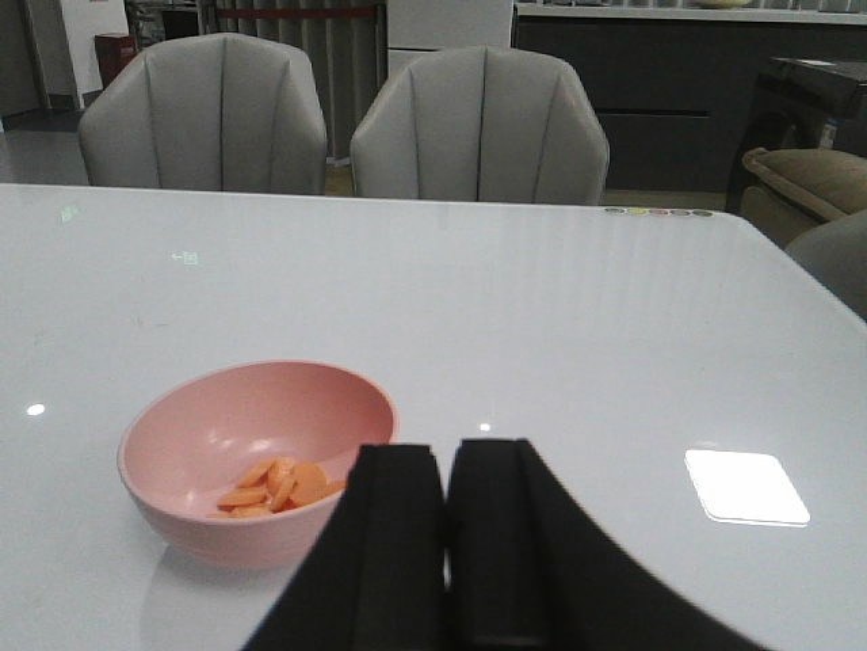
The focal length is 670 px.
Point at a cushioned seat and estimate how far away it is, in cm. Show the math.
Pixel: (218, 111)
Opposite edges: (90, 106), (321, 116)
Span in pixels = sqrt((321 - 90)^2 + (116 - 106)^2) = 231 px
Real span: about 43.6 cm
Depth = focal length * real span / span in pixels = 670 * 43.6 / 231 = 126.5 cm
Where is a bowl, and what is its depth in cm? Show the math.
Pixel: (236, 417)
Opposite edges: (175, 546), (313, 362)
Span in pixels = sqrt((313 - 175)^2 + (546 - 362)^2) = 230 px
Real span: about 12.5 cm
Depth = focal length * real span / span in pixels = 670 * 12.5 / 230 = 36.4 cm
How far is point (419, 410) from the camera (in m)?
0.460
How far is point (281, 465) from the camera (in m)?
0.377
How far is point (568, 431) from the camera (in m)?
0.443
